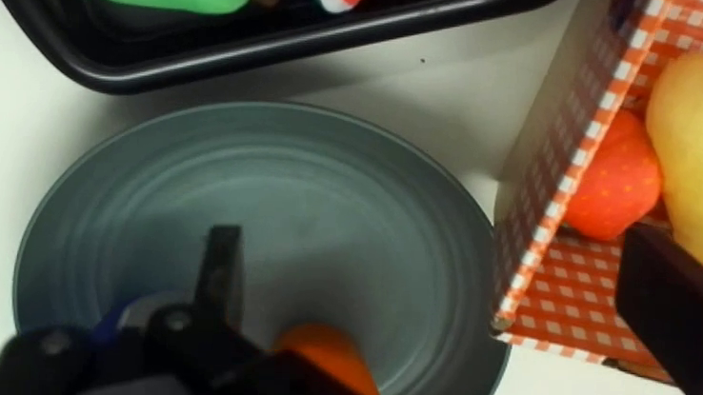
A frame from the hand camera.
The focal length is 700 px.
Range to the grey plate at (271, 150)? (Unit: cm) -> Approximately 33.7 cm
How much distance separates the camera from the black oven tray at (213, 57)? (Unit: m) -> Approximately 0.297 m
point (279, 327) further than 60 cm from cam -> No
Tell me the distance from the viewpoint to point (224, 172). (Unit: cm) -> Approximately 34.5 cm
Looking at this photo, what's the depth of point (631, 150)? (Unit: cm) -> Approximately 29.7 cm
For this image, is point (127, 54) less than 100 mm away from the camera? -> No
